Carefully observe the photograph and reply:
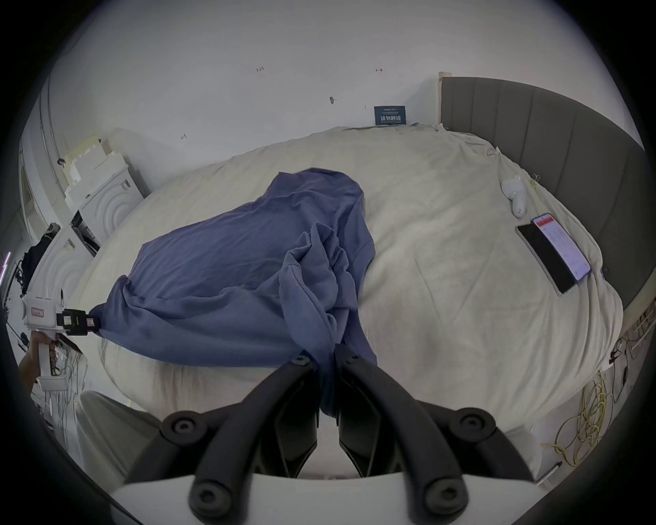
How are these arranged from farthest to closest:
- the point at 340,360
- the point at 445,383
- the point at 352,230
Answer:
the point at 352,230 → the point at 445,383 → the point at 340,360

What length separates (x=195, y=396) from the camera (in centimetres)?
17.9

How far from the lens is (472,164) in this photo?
386 mm

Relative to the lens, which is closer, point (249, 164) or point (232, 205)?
point (232, 205)

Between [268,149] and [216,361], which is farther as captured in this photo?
[268,149]

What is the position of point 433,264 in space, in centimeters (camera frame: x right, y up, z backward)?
(14.3, -0.1, -24.0)

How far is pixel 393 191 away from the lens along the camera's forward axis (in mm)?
353

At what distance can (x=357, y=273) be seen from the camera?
23.9 cm

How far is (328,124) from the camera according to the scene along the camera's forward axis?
0.906 m

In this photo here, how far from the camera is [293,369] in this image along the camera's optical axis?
0.078m

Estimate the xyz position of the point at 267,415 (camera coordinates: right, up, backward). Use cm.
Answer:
(-2.0, -5.0, -4.9)

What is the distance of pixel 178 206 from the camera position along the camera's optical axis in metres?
0.552

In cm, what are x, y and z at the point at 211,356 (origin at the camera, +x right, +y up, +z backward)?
(-13.9, -11.1, -18.7)

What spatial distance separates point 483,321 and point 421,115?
116.1 centimetres

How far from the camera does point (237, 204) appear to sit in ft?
1.416

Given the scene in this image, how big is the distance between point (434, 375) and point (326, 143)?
794 mm

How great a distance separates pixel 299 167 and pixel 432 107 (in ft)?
3.085

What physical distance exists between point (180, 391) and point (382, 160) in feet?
2.095

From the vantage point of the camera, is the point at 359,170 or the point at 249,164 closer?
the point at 359,170

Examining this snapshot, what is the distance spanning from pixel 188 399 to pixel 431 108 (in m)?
1.443

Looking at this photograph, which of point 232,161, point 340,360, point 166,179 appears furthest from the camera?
point 166,179

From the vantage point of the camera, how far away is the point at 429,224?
28.4 cm

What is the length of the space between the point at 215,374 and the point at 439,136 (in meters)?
0.913
